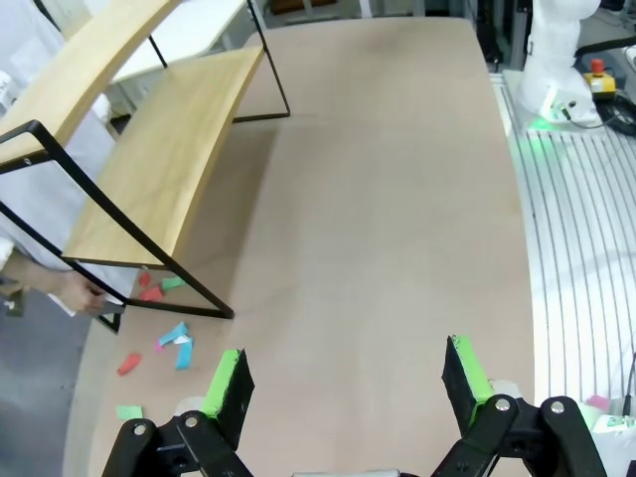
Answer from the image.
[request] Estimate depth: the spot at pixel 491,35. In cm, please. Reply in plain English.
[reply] Its depth is about 191.4 centimeters.
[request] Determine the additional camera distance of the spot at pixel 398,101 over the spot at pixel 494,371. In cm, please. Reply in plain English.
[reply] It's 25.2 centimeters deeper.
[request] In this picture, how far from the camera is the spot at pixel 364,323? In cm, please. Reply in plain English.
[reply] That's 43.9 centimeters.
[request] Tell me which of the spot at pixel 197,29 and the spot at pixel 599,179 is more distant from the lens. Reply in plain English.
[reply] The spot at pixel 197,29, by depth.
